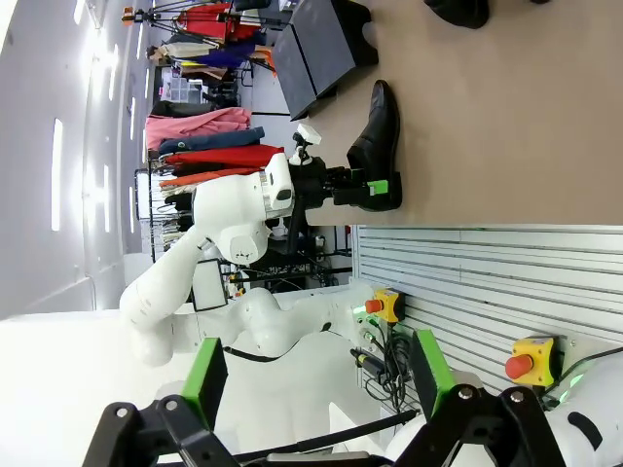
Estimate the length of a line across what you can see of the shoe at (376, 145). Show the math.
True size: about 9.1 cm
Edge pixels: (351, 146), (396, 145)
Apparent size = sqrt((396 - 351)^2 + (146 - 145)^2) = 45 px
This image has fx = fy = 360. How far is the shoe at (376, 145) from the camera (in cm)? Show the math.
Distance = focal length * true size / apparent size = 360 * 9.1 / 45 = 72.8 cm
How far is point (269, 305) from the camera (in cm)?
99.2
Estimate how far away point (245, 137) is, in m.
2.077
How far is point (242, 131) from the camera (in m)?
2.082
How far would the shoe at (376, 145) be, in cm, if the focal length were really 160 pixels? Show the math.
Distance = focal length * true size / apparent size = 160 * 9.1 / 45 = 32.4 cm
